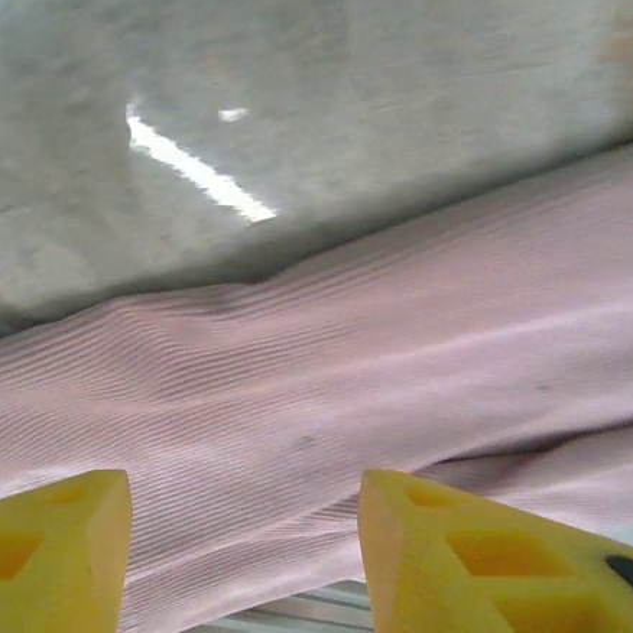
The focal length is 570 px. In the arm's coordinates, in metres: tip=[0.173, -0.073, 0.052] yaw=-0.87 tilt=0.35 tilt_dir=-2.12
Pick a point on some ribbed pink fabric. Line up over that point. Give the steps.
Ribbed pink fabric: pixel (492, 347)
Going straight down, the gripper lands at: (221, 302)
Offset right in the image ≈ 0.071 m
Offset up in the image ≈ -0.026 m
Image right, in the arm's axes = (cos(yaw), sin(yaw)) = (cos(-0.87), sin(-0.87)) = (0.645, -0.764)
Image up, in the arm's axes = (-sin(yaw), cos(yaw)) = (0.764, 0.645)
Move = offset right × image right + offset up × image up = 0.071 × (0.645, -0.764) + (-0.026) × (0.764, 0.645) = (0.026, -0.071) m
New position = tip + move = (0.173, -0.073) + (0.026, -0.071) = (0.199, -0.144) m
Distance to move = √(0.026² + (-0.071)²) = 0.076 m
Already lined up (within 0.02 m)? 0.076 ≥ 0.02, so no
